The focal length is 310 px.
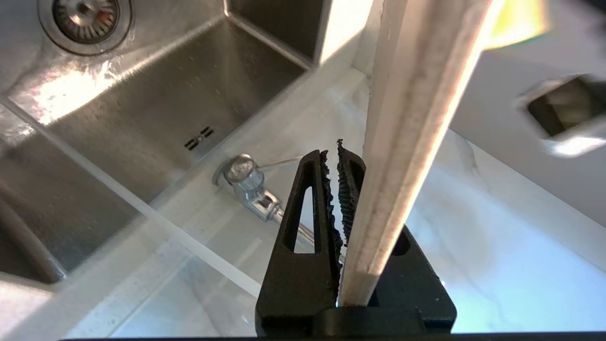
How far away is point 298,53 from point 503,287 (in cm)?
54.7

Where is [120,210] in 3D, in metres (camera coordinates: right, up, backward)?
(-0.242, -0.052, -0.408)

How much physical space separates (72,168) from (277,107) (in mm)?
312

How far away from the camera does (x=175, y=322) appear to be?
0.433m

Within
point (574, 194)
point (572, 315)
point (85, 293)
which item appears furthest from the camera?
point (574, 194)

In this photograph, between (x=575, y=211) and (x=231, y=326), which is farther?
(x=575, y=211)

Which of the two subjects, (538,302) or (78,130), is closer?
(78,130)

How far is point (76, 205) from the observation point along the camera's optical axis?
40.0cm

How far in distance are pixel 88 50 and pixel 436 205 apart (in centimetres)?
63.3

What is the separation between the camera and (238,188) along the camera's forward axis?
0.441 metres

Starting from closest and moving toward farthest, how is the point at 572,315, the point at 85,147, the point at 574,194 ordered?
1. the point at 85,147
2. the point at 572,315
3. the point at 574,194

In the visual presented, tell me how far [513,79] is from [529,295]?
0.375 meters

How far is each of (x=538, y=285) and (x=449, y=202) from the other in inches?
7.74

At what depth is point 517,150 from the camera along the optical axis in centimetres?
61.0

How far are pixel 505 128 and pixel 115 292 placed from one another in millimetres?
735

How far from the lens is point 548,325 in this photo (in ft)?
1.602

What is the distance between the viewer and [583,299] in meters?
0.517

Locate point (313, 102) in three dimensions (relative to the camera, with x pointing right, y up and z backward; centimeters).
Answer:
(2.4, 14.7, -64.3)

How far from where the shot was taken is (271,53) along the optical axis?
0.575 meters

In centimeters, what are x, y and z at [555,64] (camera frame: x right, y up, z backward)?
(40.4, 17.0, -47.8)

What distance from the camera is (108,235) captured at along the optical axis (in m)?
0.391

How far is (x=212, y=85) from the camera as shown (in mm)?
520

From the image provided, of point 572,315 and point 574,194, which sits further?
point 574,194
